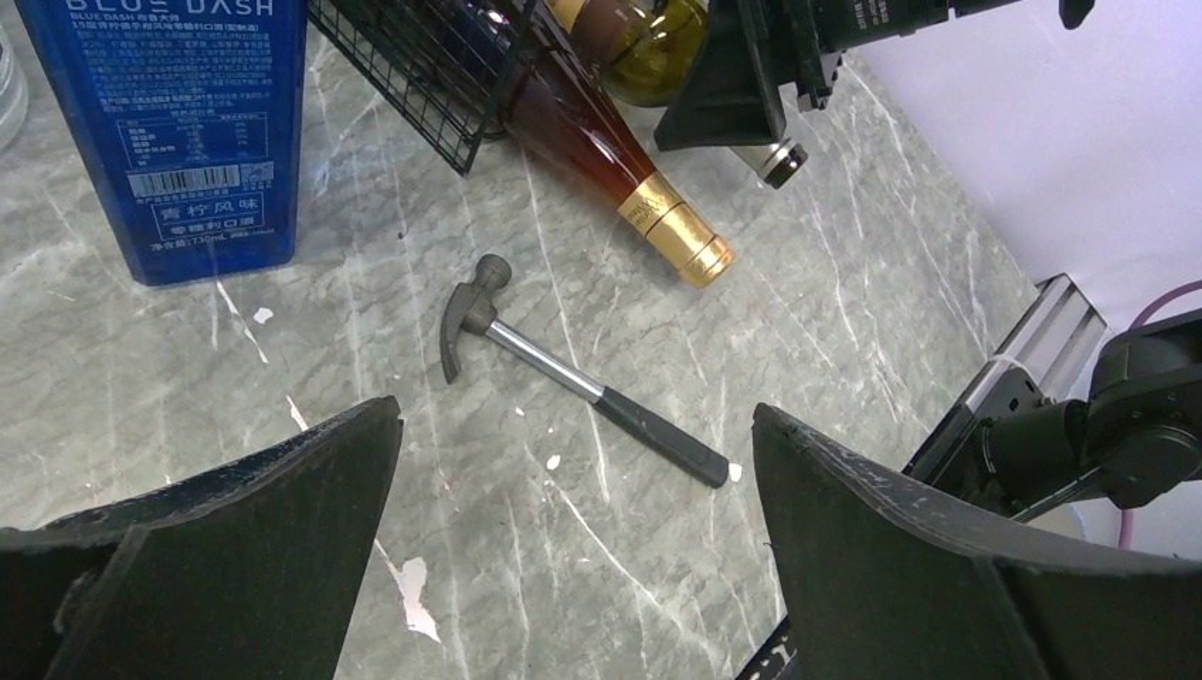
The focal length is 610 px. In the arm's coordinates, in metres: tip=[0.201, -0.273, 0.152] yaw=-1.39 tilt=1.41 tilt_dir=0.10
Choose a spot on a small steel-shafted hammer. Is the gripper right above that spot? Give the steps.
Small steel-shafted hammer: pixel (567, 376)
Going straight down, the gripper lands at: (438, 524)
Gap right in the picture ~ 0.050 m
Gap up in the picture ~ 0.074 m
Picture right, in the arm's axes = (cos(yaw), sin(yaw)) = (cos(-1.39), sin(-1.39)) = (0.180, -0.984)
Picture up, in the arm's axes = (-sin(yaw), cos(yaw)) = (0.984, 0.180)
Move = gap right * picture right + gap up * picture up = 0.050 * (0.180, -0.984) + 0.074 * (0.984, 0.180) = (0.082, -0.036) m
Goal = tip + move = (0.201, -0.273) + (0.082, -0.036) = (0.283, -0.309) m
Length of the move = sqrt(0.082**2 + (-0.036)**2) = 0.090 m
Lined up (within 0.02 m)? 0.090 >= 0.02, so no
